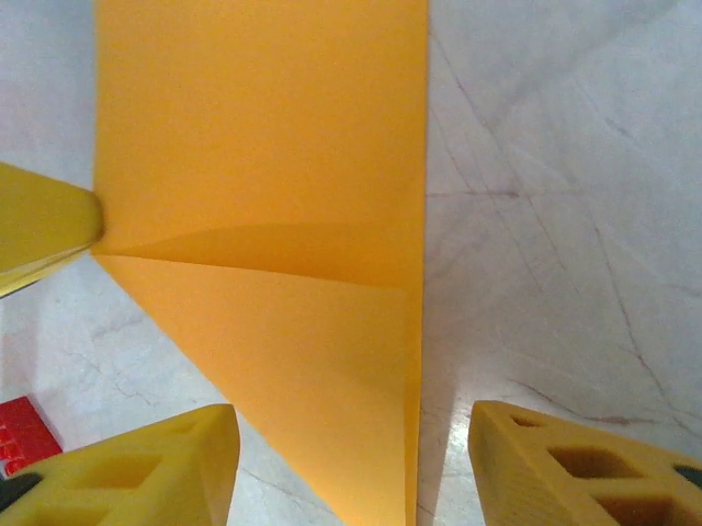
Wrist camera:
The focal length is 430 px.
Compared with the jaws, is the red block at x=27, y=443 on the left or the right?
left

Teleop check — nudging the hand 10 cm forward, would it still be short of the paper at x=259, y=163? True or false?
false

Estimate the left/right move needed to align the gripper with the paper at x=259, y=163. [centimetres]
2.9 cm to the left

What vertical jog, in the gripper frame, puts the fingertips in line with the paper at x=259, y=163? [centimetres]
4.1 cm up

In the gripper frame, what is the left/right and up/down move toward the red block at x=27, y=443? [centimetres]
21.6 cm to the left / 16.2 cm down

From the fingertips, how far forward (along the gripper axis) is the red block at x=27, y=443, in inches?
5.3 in

